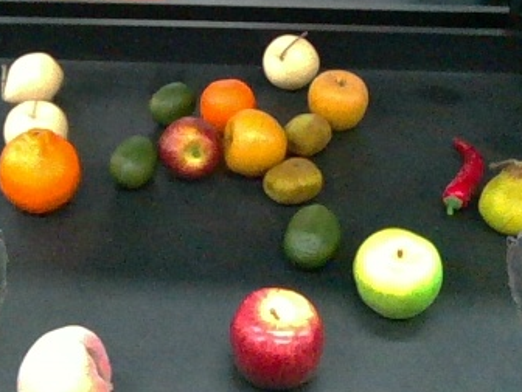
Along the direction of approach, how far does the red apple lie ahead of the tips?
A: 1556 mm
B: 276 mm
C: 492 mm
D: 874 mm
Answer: B
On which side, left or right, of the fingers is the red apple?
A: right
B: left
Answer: A
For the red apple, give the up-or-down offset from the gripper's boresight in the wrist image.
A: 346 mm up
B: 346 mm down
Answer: B
